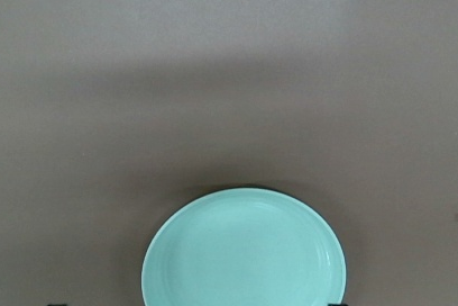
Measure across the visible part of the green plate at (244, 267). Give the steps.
Physical size: about 19.5 cm
Opposite edges: (142, 277), (345, 277)
Size in the image = 345 - 142 = 203 px
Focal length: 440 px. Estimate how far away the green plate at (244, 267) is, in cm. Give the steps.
Depth = focal length * physical size / size in the image = 440 * 19.5 / 203 = 42.3 cm
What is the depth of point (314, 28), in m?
0.381
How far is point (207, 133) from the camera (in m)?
0.403
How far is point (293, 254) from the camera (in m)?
0.433
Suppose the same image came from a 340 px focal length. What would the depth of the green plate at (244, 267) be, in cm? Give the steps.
Depth = focal length * physical size / size in the image = 340 * 19.5 / 203 = 32.7 cm
